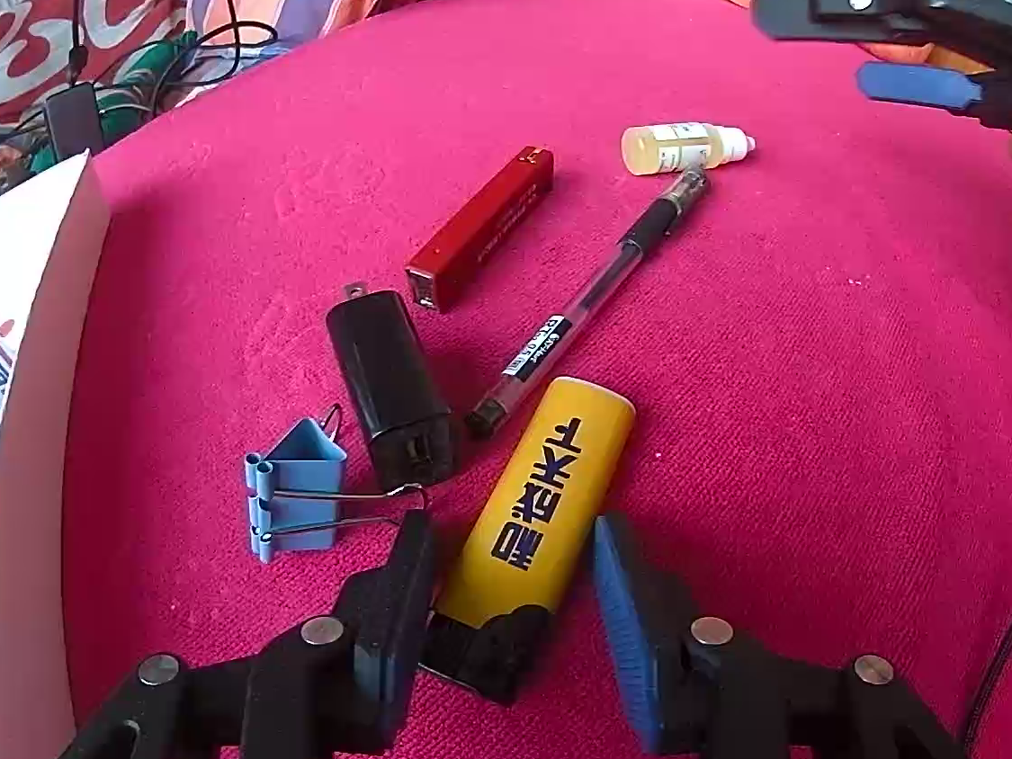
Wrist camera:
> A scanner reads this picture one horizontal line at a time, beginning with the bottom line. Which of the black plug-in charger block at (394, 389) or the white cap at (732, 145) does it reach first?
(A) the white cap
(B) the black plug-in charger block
B
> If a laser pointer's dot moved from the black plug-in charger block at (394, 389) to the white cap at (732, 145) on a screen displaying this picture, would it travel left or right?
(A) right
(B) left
A
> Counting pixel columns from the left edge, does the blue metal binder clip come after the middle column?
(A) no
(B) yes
A
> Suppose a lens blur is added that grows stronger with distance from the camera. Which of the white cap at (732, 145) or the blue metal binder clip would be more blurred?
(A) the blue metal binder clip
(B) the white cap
B
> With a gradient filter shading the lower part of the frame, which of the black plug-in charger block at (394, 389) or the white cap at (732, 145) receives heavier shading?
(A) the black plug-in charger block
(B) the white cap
A
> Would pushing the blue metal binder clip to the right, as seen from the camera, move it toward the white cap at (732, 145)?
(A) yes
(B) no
A
